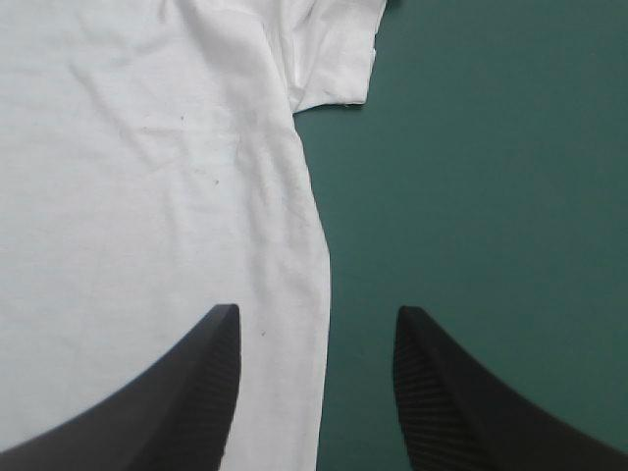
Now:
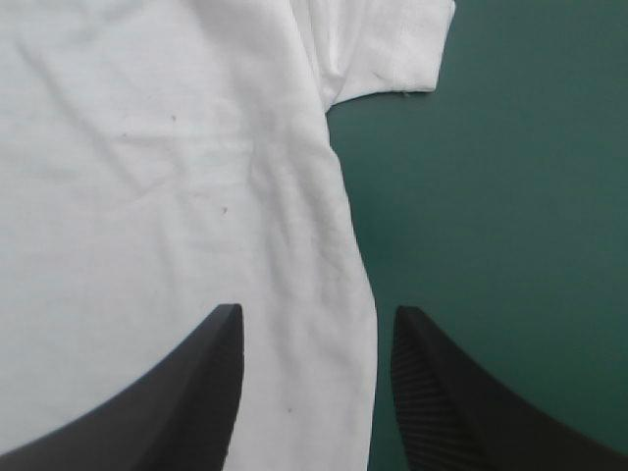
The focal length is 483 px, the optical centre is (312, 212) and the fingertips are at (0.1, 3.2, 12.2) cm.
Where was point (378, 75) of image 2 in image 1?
[326, 91]
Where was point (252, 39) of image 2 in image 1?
[241, 65]
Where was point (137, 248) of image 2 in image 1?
[149, 209]
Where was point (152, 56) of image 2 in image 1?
[169, 77]
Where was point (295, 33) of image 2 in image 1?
[272, 59]
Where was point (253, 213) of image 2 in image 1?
[238, 184]
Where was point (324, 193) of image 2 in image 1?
[291, 163]
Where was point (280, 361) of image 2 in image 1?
[256, 293]
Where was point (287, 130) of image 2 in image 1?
[265, 122]
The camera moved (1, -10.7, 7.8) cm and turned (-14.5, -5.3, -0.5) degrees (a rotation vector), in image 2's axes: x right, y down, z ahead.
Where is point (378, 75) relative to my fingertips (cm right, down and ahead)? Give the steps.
Same point in image 1: (326, 91)
Lens distortion: small
Corrected for the turn = (326, 91) rotated by (14.5, 5.3, 0.5) degrees = (377, -52)
Disparity in y = -52 - 75 = -127 px
Pixels from centre = -52 - 212 = -264 px
Depth = (focal length · move down - pixels from centre · move ahead) / disparity = (483 · (-10.7) - (-264) · 7.8) / (-127) = (-5168.1 - (-2059.2)) / (-127) = -3108.9 / (-127) = 24.5 cm
Right of the camera = (x - centre x) · depth / focal length = (378 - 312) · 24.5 / 483 = 3.3 cm
Down from the camera = (y - centre y) · depth / focal length = (75 - 212) · 24.5 / 483 = -6.9 cm
Offset = (right, down, depth) - fingertips = (3.3, -6.9, 24.5) - (0.1, 3.2, 12.2) = (3.2, -10.1, 12.3) cm
Between the fingers? no
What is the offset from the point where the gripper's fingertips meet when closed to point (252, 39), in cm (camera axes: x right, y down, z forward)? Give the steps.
Same point in image 1: (241, 65)
Lens distortion: small
Corrected for the turn = (241, 65) rotated by (14.5, 5.3, 0.5) degrees = (283, -81)
Disparity in y = -81 - 39 = -120 px
Pixels from centre = -81 - 212 = -293 px
Depth = (focal length · move down - pixels from centre · move ahead) / disparity = (483 · (-10.7) - (-293) · 7.8) / (-120) = (-5168.1 - (-2285.4)) / (-120) = -2882.7 / (-120) = 24.0 cm
Right of the camera = (x - centre x) · depth / focal length = (252 - 312) · 24.0 / 483 = -3.0 cm
Down from the camera = (y - centre y) · depth / focal length = (39 - 212) · 24.0 / 483 = -8.6 cm
Offset = (right, down, depth) - fingertips = (-3.0, -8.6, 24.0) - (0.1, 3.2, 12.2) = (-3.1, -11.8, 11.8) cm
Between the fingers? no
